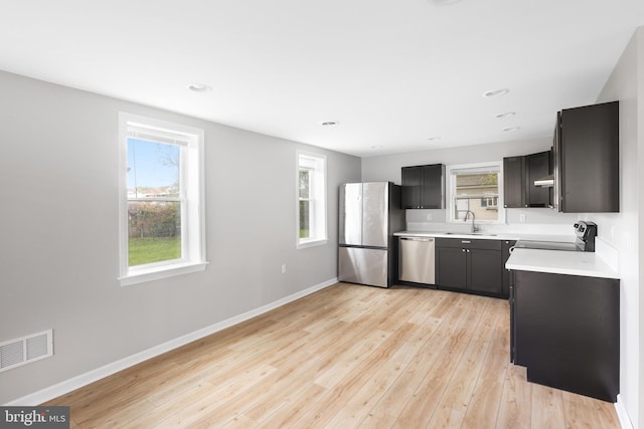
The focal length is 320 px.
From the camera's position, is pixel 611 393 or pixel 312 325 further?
pixel 312 325

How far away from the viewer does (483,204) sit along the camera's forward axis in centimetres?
527

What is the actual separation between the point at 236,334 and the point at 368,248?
2.68 metres

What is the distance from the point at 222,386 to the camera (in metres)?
2.49

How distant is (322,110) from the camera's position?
3.21 meters

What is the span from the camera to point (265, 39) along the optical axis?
1.87 meters

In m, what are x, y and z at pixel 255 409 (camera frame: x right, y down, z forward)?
(-0.46, 1.34, 2.20)

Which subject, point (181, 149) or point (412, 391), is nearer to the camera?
point (412, 391)

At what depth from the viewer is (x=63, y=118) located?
2.46 metres

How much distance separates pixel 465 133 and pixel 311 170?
2.38 meters

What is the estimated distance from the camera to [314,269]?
518 cm

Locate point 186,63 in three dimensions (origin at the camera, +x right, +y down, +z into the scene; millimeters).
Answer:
(-904, -1008, 2148)

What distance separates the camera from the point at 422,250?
524 cm

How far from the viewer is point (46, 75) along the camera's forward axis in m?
2.28

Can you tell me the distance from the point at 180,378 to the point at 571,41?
11.8ft

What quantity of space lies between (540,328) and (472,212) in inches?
126

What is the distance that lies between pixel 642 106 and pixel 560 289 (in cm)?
127

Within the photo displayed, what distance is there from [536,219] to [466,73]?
11.3 ft

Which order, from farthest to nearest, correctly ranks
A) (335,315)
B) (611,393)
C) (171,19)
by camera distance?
(335,315)
(611,393)
(171,19)

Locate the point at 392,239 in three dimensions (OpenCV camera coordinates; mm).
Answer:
(1190, 422, 5395)

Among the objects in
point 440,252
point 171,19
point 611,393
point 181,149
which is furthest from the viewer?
point 440,252

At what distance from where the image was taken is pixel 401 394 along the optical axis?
2.36m

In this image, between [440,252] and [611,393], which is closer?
[611,393]
